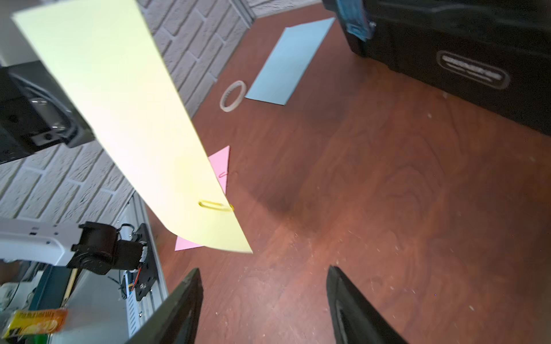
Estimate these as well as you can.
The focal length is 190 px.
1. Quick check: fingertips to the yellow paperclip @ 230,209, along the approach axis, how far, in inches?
2.1
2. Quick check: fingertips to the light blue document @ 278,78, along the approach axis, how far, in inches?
16.4
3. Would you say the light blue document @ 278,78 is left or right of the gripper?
right
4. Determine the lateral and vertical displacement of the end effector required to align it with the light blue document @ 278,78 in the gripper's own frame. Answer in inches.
right by 1.0, up by 2.5
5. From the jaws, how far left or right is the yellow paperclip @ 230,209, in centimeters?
left by 2.7
